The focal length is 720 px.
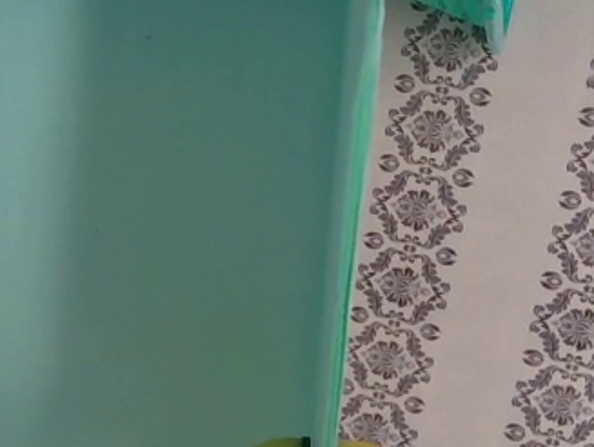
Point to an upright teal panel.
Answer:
(60, 224)

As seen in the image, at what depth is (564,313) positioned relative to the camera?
1.680 feet

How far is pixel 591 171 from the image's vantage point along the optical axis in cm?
49.6

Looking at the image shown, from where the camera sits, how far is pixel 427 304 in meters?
0.538

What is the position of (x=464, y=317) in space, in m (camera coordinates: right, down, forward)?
(0.125, 0.070, 0.531)

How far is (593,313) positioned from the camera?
0.507 metres

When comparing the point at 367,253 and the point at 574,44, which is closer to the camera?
the point at 574,44

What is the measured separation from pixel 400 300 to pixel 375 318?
25 millimetres

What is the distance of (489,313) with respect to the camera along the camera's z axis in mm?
526

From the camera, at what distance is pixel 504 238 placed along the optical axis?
51.7cm

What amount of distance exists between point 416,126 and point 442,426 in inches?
8.99

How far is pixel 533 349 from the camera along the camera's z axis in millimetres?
521

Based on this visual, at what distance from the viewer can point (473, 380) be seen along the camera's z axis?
0.535m

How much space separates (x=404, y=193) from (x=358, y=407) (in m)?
0.172

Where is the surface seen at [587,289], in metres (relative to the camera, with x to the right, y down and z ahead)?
(0.208, 0.047, 0.506)

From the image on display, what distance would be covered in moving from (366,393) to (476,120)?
22.5 cm

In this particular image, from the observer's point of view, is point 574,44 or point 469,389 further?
point 469,389
